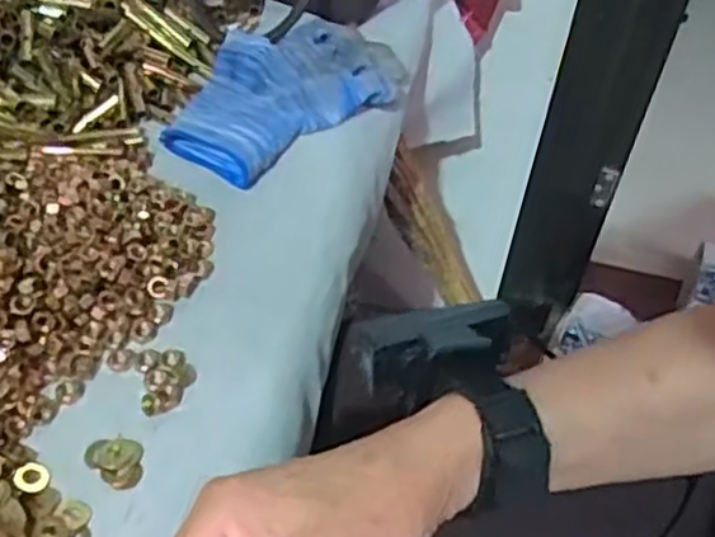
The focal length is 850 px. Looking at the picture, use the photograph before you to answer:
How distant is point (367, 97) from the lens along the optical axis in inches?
23.46

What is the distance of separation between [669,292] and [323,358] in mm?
828

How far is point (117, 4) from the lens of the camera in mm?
613

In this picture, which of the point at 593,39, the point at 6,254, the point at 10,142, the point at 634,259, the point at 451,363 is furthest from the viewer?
the point at 634,259

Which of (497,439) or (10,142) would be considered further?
(10,142)

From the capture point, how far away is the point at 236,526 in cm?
29.6

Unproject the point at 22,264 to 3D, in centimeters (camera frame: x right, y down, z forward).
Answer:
(-18.5, -0.2, 47.0)

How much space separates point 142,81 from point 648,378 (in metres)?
0.41

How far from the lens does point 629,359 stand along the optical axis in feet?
1.20

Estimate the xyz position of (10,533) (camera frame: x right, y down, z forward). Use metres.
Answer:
(-0.156, 0.119, 0.384)

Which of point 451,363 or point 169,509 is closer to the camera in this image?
point 451,363

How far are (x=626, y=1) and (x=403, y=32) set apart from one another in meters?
0.39

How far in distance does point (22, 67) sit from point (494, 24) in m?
0.40

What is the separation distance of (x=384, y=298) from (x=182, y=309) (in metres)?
0.61

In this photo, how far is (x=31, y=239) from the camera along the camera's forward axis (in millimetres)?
481

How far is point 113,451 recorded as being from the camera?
0.43m

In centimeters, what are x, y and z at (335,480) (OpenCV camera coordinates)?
(-0.8, 7.6, 30.5)

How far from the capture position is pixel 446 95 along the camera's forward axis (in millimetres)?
769

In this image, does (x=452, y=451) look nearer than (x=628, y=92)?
Yes

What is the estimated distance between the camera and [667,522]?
0.48m

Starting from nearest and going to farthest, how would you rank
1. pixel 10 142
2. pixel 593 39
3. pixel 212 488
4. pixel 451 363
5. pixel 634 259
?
pixel 212 488 < pixel 451 363 < pixel 10 142 < pixel 593 39 < pixel 634 259

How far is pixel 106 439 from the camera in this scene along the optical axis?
434mm

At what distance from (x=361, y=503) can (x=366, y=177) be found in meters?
0.33
